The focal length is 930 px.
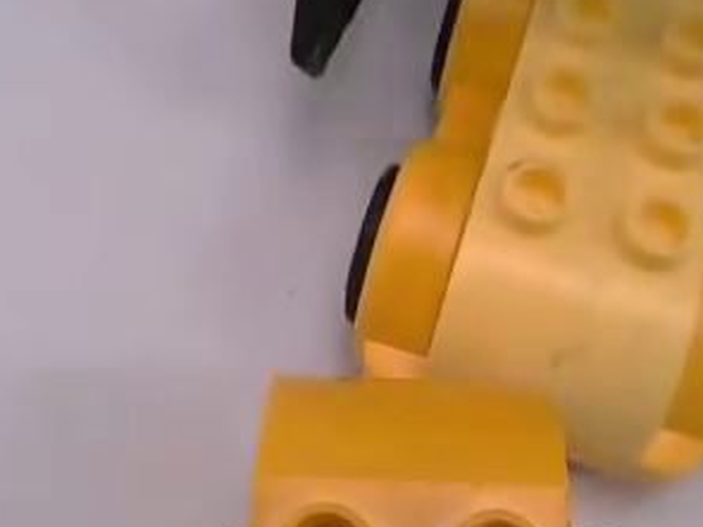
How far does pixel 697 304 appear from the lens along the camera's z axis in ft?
0.394

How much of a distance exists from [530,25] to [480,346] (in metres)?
0.049

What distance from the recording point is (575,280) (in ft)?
0.396

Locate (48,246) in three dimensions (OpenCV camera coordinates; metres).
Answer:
(-0.053, -0.003, 0.164)

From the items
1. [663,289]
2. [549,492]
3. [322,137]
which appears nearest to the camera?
[549,492]

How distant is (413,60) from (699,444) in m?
0.092

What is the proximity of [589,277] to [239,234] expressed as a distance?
68 millimetres

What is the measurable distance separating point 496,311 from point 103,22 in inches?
4.22

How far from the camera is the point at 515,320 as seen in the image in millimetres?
121

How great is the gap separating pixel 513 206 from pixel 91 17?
10.5 centimetres

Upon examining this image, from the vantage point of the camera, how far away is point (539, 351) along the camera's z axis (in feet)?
0.399

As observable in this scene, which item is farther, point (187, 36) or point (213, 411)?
point (187, 36)

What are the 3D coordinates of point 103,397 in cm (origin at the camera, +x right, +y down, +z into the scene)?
(-4.0, 2.2, 15.3)

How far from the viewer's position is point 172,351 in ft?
0.513

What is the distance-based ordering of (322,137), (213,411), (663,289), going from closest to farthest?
(663,289) < (213,411) < (322,137)

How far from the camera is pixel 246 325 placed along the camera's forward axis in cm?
15.8

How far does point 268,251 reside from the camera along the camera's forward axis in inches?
6.46

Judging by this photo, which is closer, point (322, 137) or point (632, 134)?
point (632, 134)

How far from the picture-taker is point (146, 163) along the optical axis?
17.1cm

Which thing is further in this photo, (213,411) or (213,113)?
(213,113)

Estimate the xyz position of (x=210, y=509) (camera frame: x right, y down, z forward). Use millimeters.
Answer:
(-22, 38, 146)

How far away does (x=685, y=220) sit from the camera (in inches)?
4.86

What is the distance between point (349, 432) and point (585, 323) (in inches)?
1.57
